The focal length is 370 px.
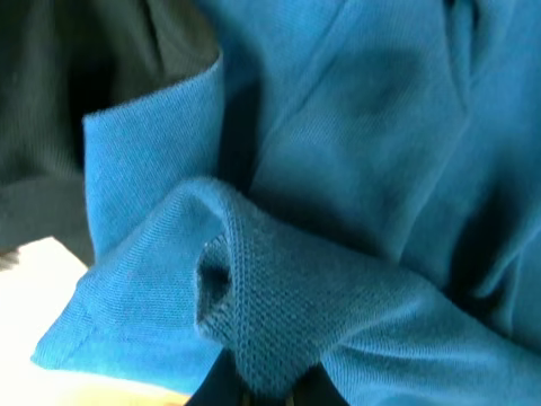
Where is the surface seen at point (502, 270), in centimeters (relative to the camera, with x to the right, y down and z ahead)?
(12.3, 3.6, 19.3)

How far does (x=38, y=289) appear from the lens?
216 mm

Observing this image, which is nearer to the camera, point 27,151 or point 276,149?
point 27,151

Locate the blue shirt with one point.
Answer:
(384, 169)

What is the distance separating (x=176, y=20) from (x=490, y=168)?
161 mm

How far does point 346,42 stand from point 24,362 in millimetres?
283

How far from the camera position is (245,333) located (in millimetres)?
78

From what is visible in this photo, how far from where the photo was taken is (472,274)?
0.20 m

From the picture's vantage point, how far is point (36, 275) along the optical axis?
0.690 ft

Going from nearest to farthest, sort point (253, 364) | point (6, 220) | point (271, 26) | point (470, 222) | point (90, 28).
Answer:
1. point (253, 364)
2. point (90, 28)
3. point (271, 26)
4. point (6, 220)
5. point (470, 222)

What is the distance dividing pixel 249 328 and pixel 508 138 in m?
0.16

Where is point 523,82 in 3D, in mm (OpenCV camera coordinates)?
(113, -54, 162)

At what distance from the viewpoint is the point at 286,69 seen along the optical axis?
146mm

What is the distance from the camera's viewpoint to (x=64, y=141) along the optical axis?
109mm

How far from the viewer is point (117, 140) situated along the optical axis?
104 mm

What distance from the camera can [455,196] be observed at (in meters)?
0.19

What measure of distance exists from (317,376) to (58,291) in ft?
0.67

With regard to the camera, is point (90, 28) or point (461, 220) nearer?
point (90, 28)
